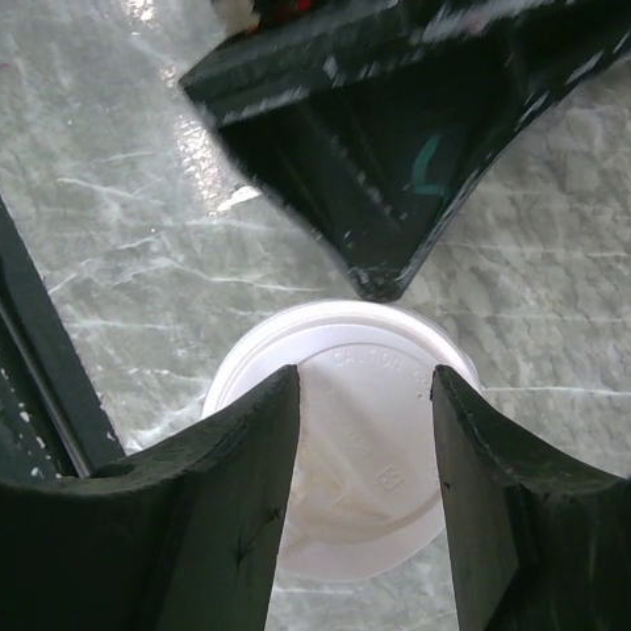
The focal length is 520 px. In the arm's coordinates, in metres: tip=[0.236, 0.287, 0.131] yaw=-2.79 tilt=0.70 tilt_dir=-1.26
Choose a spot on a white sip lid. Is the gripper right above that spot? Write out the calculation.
White sip lid: pixel (366, 509)
Going straight down, the gripper lands at: (364, 374)
Gap right in the image ≈ 0.000 m
Gap up in the image ≈ -0.041 m
Image right, in the arm's axes = (cos(yaw), sin(yaw)) = (cos(-2.79), sin(-2.79)) = (-0.939, -0.344)
Image up, in the arm's axes = (-sin(yaw), cos(yaw)) = (0.344, -0.939)
Move = gap right × image right + gap up × image up = 0.000 × (-0.939, -0.344) + (-0.041) × (0.344, -0.939) = (-0.014, 0.038) m
New position = tip + move = (0.236, 0.287) + (-0.014, 0.038) = (0.222, 0.325) m
Length of the move = √((-0.014)² + 0.038²) = 0.040 m
Lined up (within 0.02 m)? 0.040 ≥ 0.02, so no
